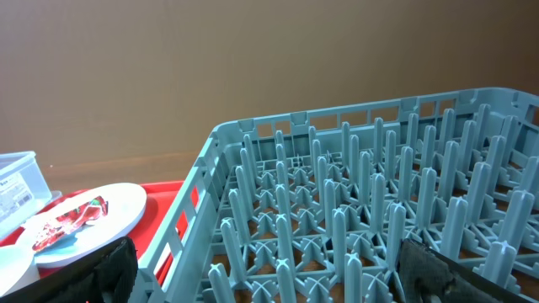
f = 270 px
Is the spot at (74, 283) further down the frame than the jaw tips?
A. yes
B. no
A.
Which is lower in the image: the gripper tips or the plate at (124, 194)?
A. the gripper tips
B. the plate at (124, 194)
A.
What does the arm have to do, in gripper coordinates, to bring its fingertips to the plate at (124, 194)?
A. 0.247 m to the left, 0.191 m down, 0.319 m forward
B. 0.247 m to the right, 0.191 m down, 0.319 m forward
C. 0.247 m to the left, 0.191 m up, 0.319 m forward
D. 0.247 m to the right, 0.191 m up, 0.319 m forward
A.
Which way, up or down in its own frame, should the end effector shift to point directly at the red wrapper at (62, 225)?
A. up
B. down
B.
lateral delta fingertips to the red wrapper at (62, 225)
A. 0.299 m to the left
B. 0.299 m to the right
A.
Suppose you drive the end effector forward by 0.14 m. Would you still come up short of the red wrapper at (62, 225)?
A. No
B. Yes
B.
